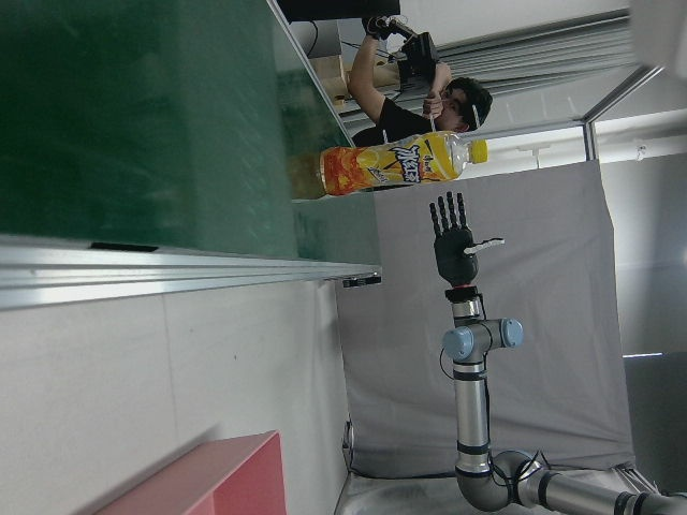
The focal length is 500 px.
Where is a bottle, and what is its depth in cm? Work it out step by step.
Location: (433, 156)
Edges: (400, 140), (406, 183)
Size in pixels = √((406 - 400)² + (183 - 140)²) = 43 px
True size ≈ 5.4 cm
Depth = focal length × true size / size in pixels = 500 × 5.4 / 43 = 62.8 cm
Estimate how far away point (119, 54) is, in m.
0.205
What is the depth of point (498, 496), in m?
1.221
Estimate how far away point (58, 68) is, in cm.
16.7
